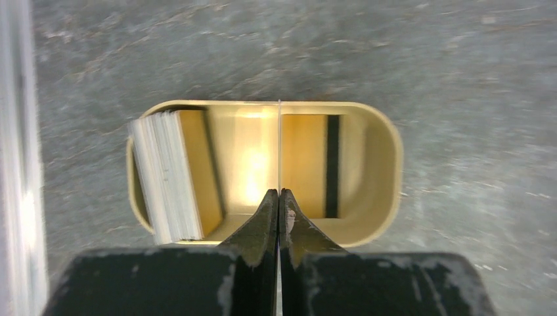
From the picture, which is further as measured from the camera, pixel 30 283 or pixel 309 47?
pixel 30 283

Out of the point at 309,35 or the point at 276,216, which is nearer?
the point at 276,216

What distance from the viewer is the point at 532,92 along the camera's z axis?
22.7 cm

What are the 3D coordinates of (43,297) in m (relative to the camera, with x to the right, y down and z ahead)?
(-0.220, 0.127, 0.259)

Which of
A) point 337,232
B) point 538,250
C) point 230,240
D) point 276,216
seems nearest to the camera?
point 230,240

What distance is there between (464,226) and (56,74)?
1.203ft

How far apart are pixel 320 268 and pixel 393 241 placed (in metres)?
0.241

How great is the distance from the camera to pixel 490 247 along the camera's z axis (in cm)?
24.6

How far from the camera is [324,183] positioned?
23.5cm

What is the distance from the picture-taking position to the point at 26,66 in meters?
0.231

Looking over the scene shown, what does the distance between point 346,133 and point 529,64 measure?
0.511ft

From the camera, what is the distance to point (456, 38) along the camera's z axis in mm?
223

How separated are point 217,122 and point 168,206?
0.077 metres

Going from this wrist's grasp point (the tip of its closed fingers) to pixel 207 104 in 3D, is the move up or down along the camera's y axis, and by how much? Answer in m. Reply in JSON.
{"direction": "up", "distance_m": 0.057}

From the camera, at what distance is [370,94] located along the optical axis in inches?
9.05

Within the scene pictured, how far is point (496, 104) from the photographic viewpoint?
22.9 cm

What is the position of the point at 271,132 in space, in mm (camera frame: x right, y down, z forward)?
(-9, -21, 230)

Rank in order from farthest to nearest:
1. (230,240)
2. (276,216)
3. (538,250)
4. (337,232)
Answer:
(538,250) → (337,232) → (276,216) → (230,240)

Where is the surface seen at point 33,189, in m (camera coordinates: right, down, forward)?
(-0.218, 0.027, 0.246)

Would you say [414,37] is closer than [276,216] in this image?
No

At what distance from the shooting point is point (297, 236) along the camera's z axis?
3.32 inches

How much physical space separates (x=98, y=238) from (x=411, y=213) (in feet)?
0.905

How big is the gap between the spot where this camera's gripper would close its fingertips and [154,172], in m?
0.088

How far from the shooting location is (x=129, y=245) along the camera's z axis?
0.251 metres

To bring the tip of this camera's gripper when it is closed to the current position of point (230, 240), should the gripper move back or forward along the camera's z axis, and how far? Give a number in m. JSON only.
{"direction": "back", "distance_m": 0.068}

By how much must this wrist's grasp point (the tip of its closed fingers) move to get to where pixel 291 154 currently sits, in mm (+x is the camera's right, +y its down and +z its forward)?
(9, -22, 83)

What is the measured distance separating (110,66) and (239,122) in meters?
0.115
